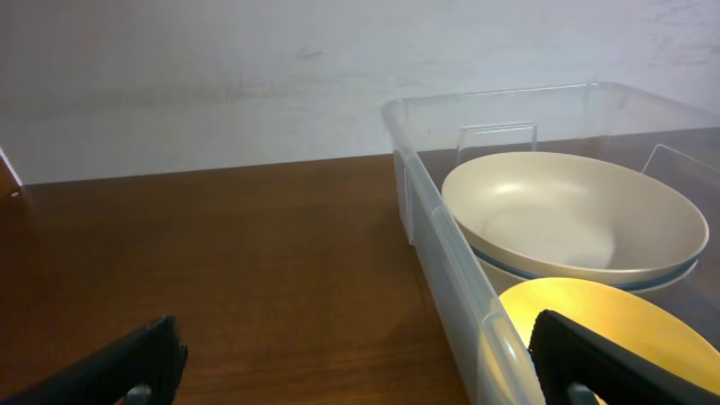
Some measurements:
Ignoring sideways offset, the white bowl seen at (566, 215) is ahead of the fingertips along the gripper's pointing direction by 0.268 metres.
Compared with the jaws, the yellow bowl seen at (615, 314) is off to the right.
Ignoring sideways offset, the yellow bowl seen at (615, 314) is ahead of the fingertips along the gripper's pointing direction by 0.107 metres.
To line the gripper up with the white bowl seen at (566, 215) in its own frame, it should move 0.216 metres right and 0.107 metres down.
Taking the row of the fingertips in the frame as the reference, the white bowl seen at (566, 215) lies above it.
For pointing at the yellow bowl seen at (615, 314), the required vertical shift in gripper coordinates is down.
